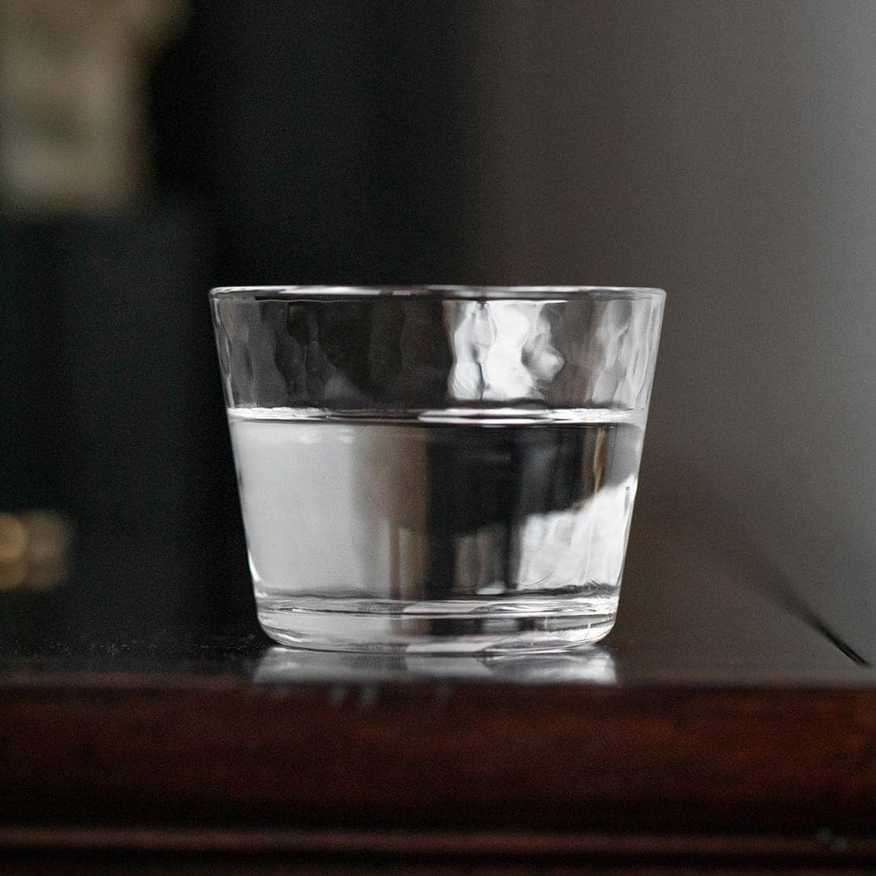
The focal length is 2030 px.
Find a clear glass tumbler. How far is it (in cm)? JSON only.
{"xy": [438, 458], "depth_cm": 38.4}
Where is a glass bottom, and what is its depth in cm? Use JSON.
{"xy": [438, 624], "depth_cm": 38.9}
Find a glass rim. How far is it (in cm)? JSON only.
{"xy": [441, 291], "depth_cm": 37.9}
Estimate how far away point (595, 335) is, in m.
0.39
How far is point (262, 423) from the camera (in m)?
0.40
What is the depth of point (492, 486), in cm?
38.5
